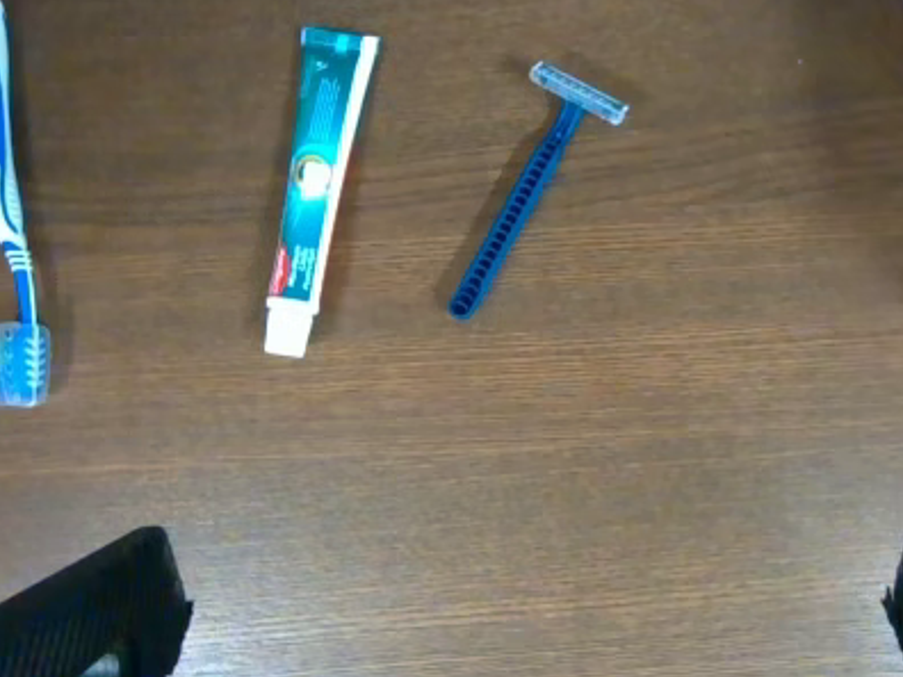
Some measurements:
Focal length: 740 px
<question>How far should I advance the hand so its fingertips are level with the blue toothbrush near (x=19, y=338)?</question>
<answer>Something like 20.6 centimetres.</answer>
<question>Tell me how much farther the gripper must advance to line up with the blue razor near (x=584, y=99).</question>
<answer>About 25.2 centimetres, forward only.</answer>
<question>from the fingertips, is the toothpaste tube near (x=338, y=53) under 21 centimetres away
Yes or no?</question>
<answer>no</answer>
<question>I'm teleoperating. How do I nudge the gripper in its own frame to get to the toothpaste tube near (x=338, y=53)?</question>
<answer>Move the gripper 9.0 centimetres left, 2.7 centimetres up and 27.1 centimetres forward.</answer>
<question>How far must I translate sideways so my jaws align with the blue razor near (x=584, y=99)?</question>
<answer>Best guess: 1.8 centimetres right.</answer>
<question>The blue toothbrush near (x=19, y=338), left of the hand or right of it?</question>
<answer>I'm going with left.</answer>
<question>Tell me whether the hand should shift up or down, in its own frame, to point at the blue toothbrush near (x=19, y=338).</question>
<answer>In the gripper frame, pointing straight at the blue toothbrush near (x=19, y=338) requires the gripper to move down.</answer>
